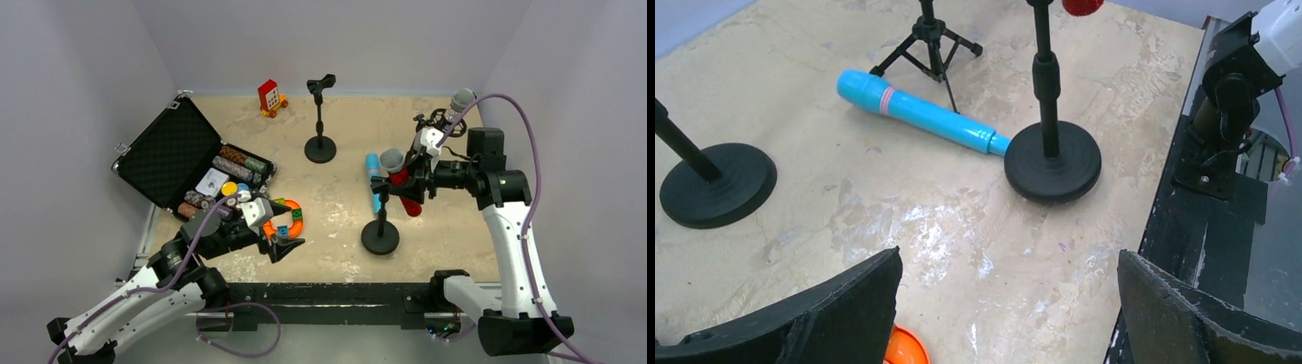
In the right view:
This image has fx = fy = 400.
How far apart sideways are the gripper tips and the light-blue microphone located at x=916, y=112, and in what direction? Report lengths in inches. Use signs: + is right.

-5.1

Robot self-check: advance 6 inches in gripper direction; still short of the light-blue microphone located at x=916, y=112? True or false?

True.

